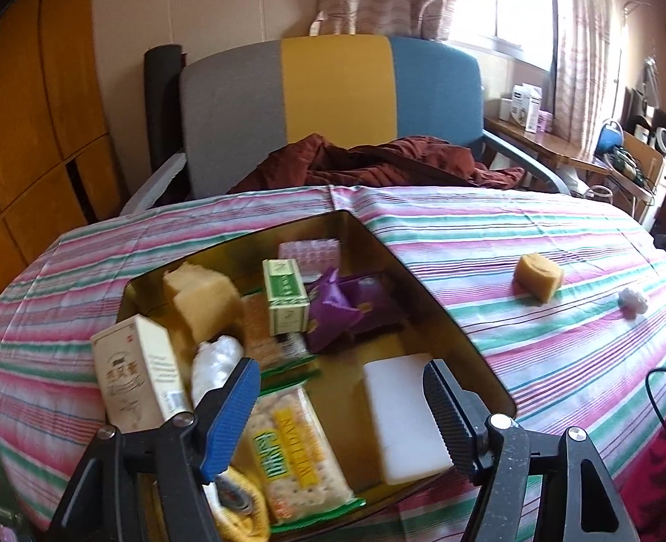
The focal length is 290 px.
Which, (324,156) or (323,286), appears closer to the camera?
(323,286)

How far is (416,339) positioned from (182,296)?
0.695ft

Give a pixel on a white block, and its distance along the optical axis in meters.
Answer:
(403, 416), 0.170 meters

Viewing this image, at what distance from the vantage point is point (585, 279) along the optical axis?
0.307 meters

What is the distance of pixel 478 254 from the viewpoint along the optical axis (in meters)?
0.347

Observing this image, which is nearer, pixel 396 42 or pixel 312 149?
pixel 312 149

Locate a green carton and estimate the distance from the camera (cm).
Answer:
(284,297), 23.0 cm

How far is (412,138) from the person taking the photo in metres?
0.635

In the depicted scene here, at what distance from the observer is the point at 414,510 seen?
5.47 inches

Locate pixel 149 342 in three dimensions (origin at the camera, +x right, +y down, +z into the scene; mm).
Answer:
(-132, 49, 170)

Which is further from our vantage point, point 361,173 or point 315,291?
point 361,173

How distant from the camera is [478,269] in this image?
12.72 inches

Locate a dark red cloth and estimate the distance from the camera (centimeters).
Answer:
[380,164], 58.5 centimeters

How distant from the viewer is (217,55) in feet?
2.420

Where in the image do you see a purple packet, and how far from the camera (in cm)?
(343,309), 23.5 cm

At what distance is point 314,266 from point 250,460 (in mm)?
193

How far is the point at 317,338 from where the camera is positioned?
0.241 m

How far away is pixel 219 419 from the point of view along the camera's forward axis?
2.92 inches

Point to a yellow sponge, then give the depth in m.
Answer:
(538, 276), 0.274 m

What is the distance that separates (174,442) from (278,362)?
0.161 meters

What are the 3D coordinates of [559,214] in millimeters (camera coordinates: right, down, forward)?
(464, -123, 446)

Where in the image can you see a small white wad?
[634,302]

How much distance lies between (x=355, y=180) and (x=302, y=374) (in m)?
0.423
